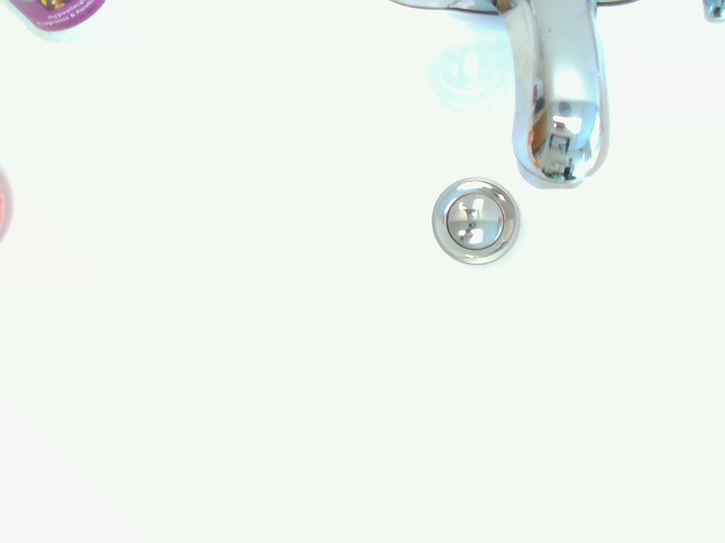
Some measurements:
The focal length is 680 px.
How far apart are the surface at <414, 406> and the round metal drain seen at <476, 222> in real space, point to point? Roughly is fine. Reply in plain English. It comes to 13 cm.
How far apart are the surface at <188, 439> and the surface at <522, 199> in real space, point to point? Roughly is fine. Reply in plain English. It comes to 27 cm.
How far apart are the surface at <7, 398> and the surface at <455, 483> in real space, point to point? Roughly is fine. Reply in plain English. It comes to 30 cm.
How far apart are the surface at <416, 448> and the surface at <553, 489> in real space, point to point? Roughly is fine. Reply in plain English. It comes to 9 cm.
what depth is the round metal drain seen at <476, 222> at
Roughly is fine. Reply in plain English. The round metal drain seen at <476, 222> sits about 44 cm away.
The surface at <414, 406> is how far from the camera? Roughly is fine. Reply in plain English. The surface at <414, 406> sits about 44 cm away.
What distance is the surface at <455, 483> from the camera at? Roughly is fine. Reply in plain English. Estimated at 44 cm.
